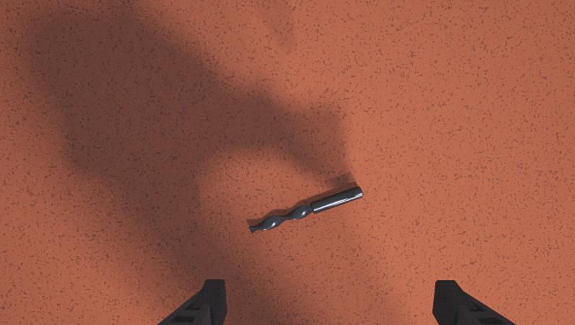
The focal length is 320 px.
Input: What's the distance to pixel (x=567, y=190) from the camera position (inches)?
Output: About 8.1 inches
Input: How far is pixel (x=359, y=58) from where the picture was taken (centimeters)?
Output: About 19.1 centimeters
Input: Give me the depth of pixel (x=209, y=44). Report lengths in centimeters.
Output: About 18.7 centimeters
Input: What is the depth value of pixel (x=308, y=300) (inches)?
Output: About 8.1 inches
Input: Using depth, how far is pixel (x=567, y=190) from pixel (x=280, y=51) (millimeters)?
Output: About 206 millimeters
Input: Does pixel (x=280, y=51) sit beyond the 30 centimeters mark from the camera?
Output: No
